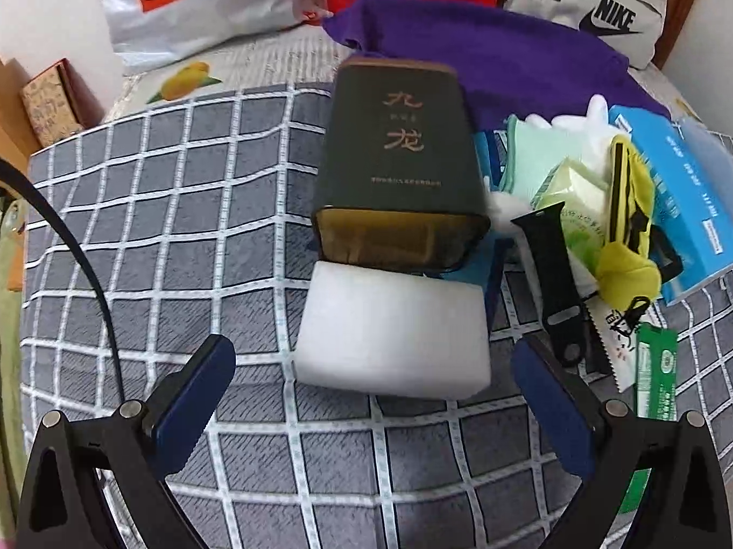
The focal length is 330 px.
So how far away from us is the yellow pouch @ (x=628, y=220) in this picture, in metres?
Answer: around 0.146 m
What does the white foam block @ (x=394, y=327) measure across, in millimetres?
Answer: around 54 mm
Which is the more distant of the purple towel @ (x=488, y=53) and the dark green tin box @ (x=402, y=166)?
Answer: the purple towel
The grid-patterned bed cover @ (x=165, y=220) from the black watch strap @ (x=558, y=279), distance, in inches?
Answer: around 9.8 in
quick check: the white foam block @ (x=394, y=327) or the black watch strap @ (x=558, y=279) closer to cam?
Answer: the white foam block
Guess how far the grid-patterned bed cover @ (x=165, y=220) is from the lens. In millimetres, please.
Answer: around 196 mm
